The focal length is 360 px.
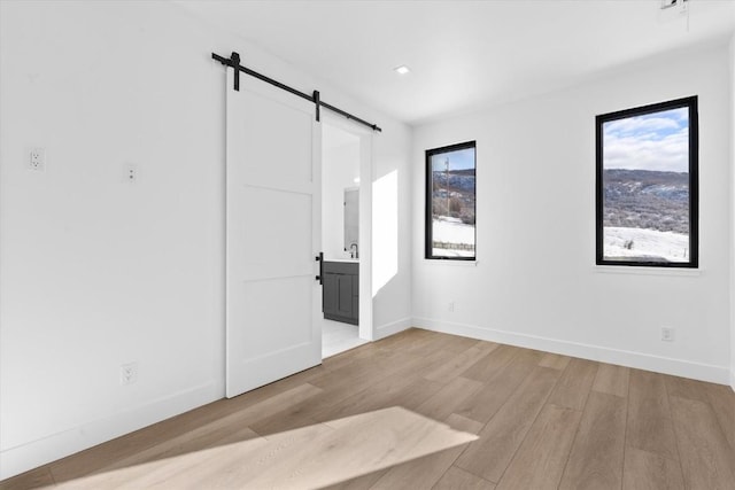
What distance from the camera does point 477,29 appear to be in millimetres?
2664

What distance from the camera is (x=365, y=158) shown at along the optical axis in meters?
4.30

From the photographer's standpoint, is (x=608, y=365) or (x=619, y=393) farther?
(x=608, y=365)

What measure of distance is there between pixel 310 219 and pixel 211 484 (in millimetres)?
2138

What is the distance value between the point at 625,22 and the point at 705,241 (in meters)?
1.90

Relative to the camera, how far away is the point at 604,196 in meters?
3.53

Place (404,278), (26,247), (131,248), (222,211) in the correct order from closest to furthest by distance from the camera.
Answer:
(26,247) → (131,248) → (222,211) → (404,278)

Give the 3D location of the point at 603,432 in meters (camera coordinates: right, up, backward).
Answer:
(1.45, -1.15, -2.20)

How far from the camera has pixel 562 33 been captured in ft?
8.91

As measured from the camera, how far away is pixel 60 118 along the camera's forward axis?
76.5 inches

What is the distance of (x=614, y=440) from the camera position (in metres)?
2.11

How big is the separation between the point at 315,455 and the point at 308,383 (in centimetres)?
102

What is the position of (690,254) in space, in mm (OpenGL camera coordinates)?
(2805, -80, -3100)

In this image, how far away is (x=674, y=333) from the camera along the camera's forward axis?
3.14 metres

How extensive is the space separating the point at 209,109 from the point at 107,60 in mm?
632

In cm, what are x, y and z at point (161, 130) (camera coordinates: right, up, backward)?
(-135, 75, -234)

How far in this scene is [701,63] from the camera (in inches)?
119

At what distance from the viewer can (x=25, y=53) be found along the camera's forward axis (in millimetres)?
1841

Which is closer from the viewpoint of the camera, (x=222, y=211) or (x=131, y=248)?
(x=131, y=248)

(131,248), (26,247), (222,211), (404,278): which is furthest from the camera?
(404,278)

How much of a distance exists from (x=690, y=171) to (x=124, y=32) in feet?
14.5

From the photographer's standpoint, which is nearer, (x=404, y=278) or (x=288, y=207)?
(x=288, y=207)

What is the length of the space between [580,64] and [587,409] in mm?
2874
